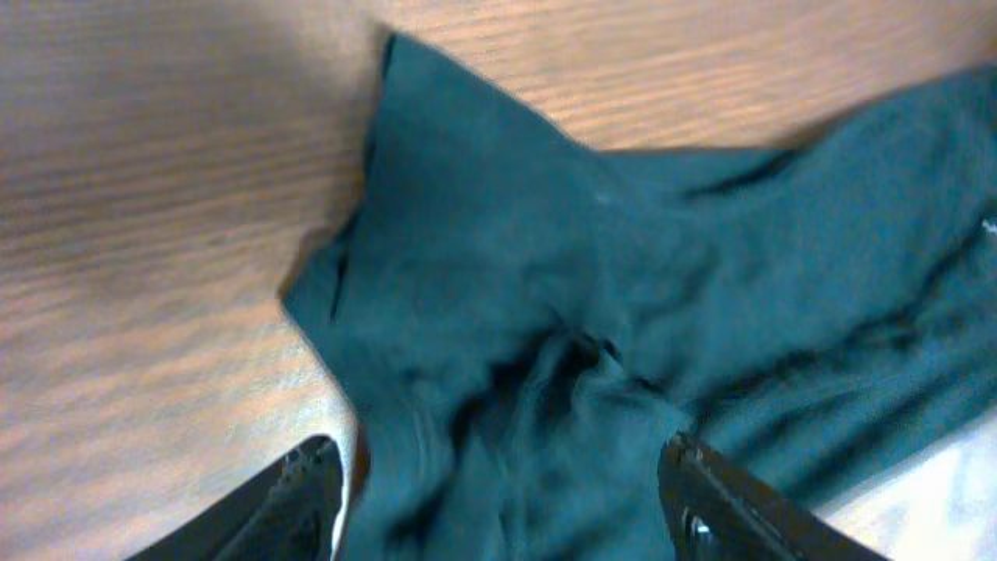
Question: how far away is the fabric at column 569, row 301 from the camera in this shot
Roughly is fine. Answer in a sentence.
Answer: Measured from the camera, the fabric at column 569, row 301 is 23 centimeters away.

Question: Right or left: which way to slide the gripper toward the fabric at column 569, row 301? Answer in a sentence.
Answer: With the gripper as reference, the fabric at column 569, row 301 sits to the right.

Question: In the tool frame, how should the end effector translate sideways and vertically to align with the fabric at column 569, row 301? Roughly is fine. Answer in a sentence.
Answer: The in-plane displacement from the gripper axis to the fabric at column 569, row 301 amounts to 3 centimeters to the right and 4 centimeters down.

